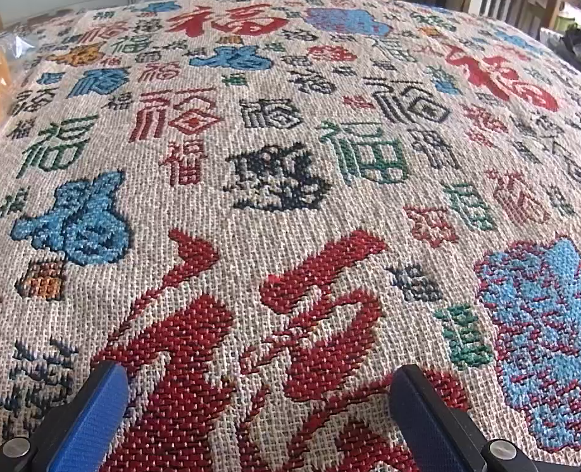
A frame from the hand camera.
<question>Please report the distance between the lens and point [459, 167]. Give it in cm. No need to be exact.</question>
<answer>about 19 centimetres</answer>
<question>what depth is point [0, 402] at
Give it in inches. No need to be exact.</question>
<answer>about 4 inches</answer>
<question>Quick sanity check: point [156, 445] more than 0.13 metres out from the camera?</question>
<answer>no</answer>
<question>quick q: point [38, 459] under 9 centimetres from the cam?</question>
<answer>yes</answer>
